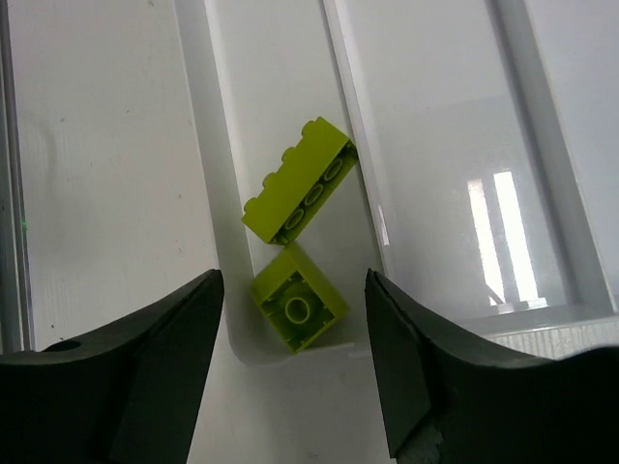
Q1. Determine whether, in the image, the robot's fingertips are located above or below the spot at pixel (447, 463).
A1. The robot's fingertips appear above the spot at pixel (447, 463) in the image.

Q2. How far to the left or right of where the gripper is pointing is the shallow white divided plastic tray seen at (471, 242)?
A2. I'd say 8.5 cm to the right.

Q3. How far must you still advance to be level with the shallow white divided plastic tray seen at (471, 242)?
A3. About 3.3 cm, forward only.

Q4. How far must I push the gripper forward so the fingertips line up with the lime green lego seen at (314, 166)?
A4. Close to 5.6 cm.

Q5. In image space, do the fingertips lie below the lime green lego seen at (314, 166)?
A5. Yes.

